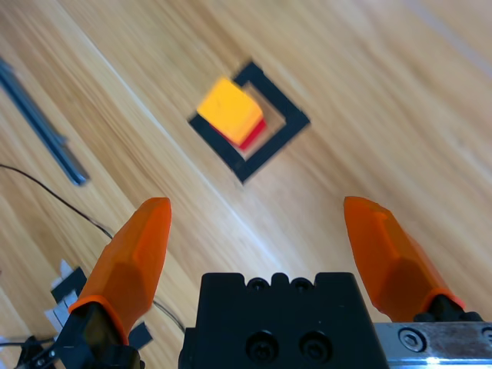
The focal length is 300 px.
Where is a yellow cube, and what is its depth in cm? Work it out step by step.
Position in the image: (231, 111)
Edges: (209, 92), (253, 129)
Apparent size = √((253 - 209)² + (129 - 92)²) = 57 px
Actual size ≈ 5.4 cm
Depth = focal length × actual size / apparent size = 300 × 5.4 / 57 = 28.4 cm
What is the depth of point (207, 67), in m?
0.354
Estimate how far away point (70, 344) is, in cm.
7.2
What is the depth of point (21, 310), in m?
0.399
